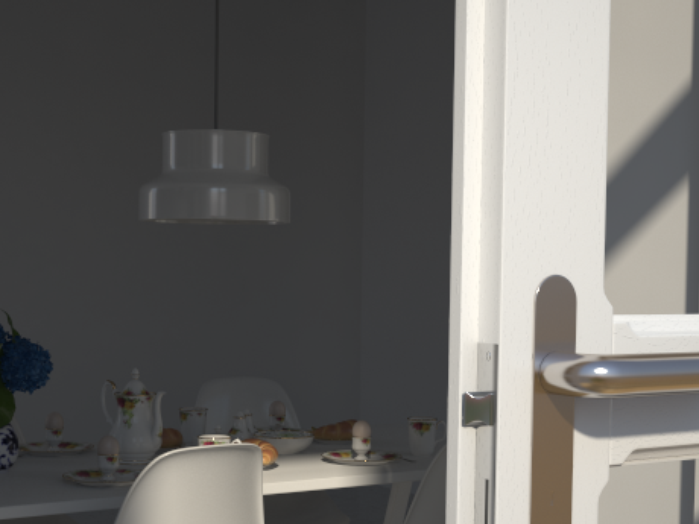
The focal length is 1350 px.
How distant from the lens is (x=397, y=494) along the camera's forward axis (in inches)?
152

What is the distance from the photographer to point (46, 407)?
6201mm

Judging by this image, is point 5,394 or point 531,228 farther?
point 5,394

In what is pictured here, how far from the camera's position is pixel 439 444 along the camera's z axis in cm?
367

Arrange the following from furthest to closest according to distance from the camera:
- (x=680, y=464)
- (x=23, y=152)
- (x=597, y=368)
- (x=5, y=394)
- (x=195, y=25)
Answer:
1. (x=195, y=25)
2. (x=23, y=152)
3. (x=5, y=394)
4. (x=680, y=464)
5. (x=597, y=368)

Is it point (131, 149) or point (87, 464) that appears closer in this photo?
point (87, 464)

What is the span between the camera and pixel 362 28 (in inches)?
284

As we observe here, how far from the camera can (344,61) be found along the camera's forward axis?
7146 mm

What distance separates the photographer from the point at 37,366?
2.98m

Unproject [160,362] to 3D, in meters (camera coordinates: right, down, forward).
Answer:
(-0.92, 0.49, 6.53)

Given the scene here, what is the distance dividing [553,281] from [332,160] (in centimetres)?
616

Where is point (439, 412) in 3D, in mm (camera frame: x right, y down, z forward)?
(446, 745, 6642)

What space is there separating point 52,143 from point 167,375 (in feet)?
4.11

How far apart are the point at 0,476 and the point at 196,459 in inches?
26.7

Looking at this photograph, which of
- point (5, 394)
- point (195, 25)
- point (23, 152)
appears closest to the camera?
point (5, 394)

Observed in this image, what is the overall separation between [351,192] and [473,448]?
6.23 metres

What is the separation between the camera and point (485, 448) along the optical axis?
3.15 feet

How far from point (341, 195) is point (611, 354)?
6203 mm

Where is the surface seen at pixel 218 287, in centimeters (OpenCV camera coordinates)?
(-66, 13, 672)

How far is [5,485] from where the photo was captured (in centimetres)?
286

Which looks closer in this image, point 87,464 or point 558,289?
point 558,289

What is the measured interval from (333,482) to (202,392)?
1083 millimetres

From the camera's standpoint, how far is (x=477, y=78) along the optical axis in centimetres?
97
